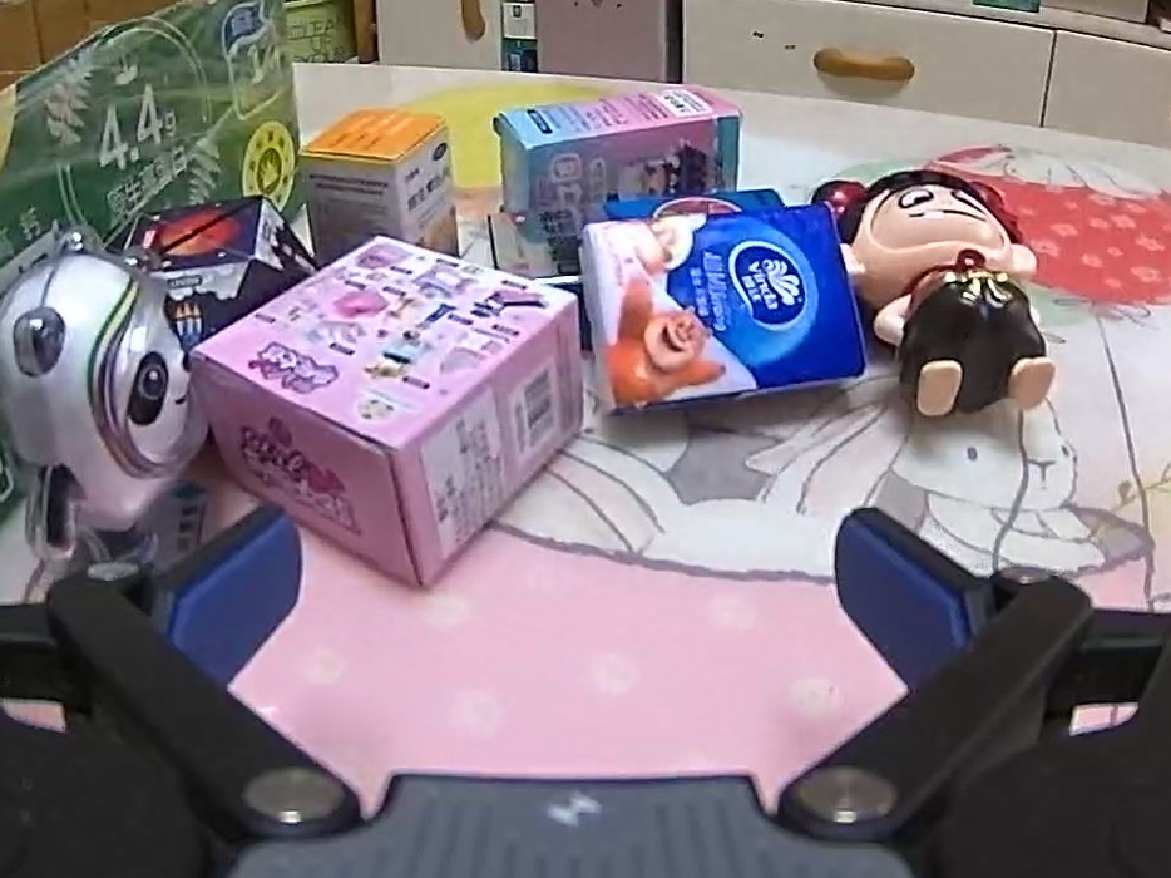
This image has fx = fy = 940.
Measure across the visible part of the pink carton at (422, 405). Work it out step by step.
Actual size ≈ 7.4 cm
Edge pixels: (297, 286), (516, 495)
Size in the image = √((516 − 297)² + (495 − 286)²) = 303 px
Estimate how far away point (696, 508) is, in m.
0.220
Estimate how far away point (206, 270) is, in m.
0.220
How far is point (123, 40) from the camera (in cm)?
23.9
